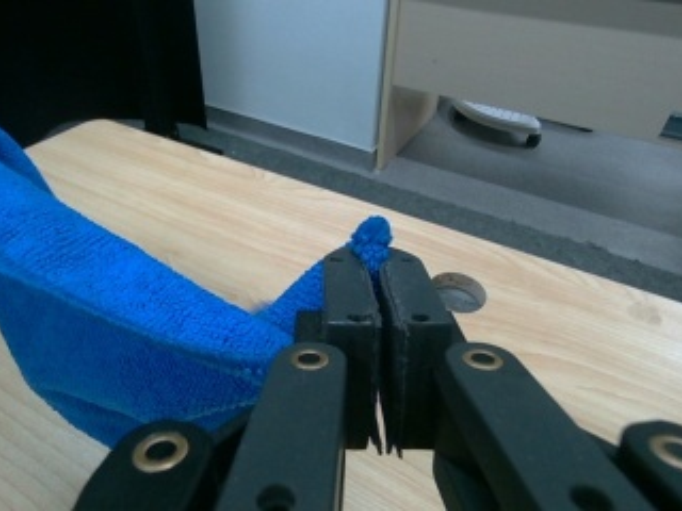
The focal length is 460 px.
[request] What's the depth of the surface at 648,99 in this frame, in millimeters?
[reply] 1186
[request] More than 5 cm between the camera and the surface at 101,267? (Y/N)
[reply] Y
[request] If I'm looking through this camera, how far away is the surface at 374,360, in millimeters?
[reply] 82
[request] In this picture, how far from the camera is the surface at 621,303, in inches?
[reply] 15.7
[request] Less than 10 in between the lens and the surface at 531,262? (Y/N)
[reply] N
